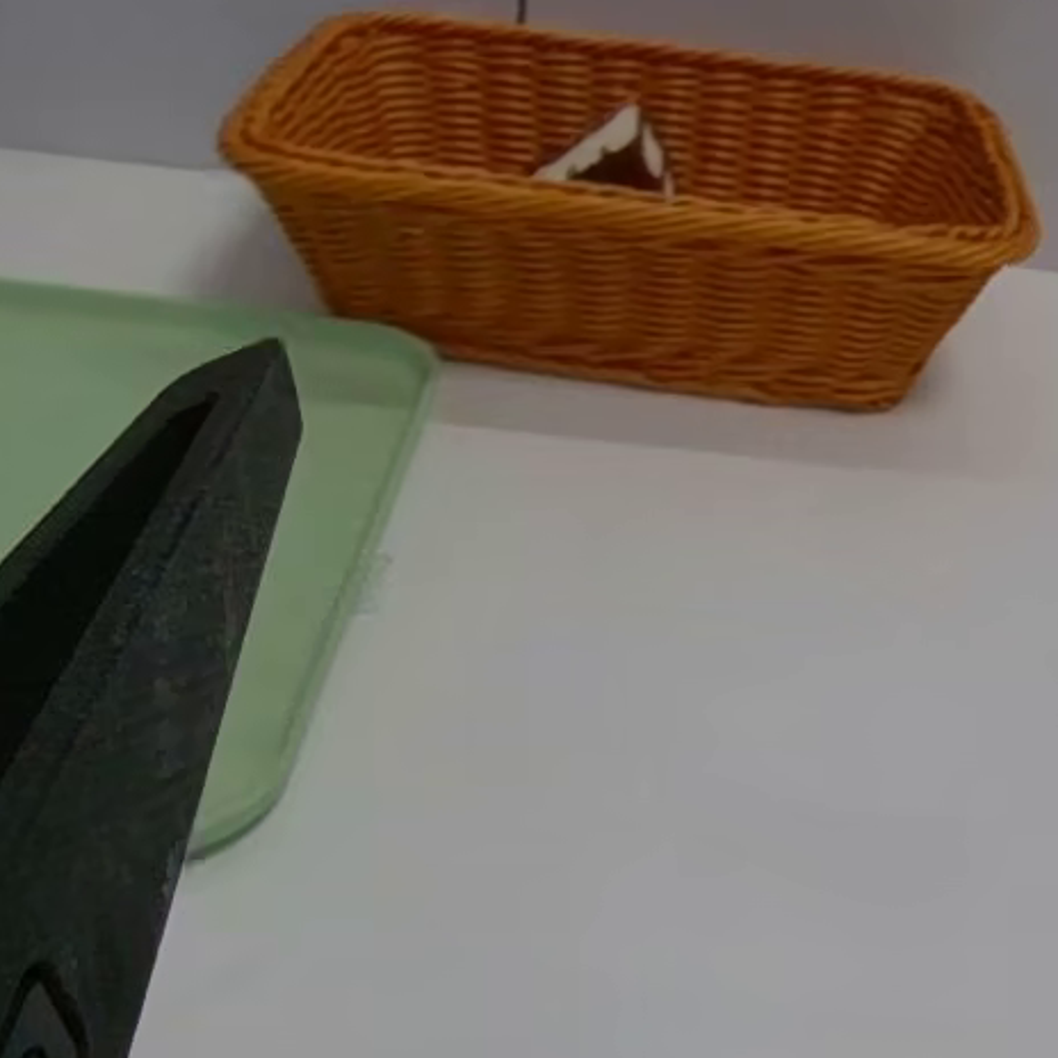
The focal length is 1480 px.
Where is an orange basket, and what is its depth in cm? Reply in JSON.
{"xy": [771, 288], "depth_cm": 52.4}
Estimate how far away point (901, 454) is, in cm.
55.0
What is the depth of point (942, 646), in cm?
44.9
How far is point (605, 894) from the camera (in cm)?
35.0
